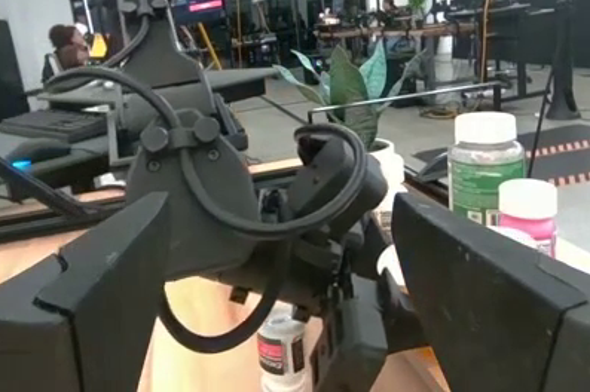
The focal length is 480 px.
Operator: In the camera's image, would moving the white lid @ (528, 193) straight to the left head it toward the small white bottle @ (283, 361)?
Robot: yes
Operator: If paper is unrolled rightward across the image from beyond both, which of the white lid or the small white bottle @ (283, 361) vanishes under it first?
Robot: the small white bottle
Operator: If the gripper ignored the item closer to the image's top edge, which of the white lid or the small white bottle @ (283, 361) would it pick?
Robot: the small white bottle
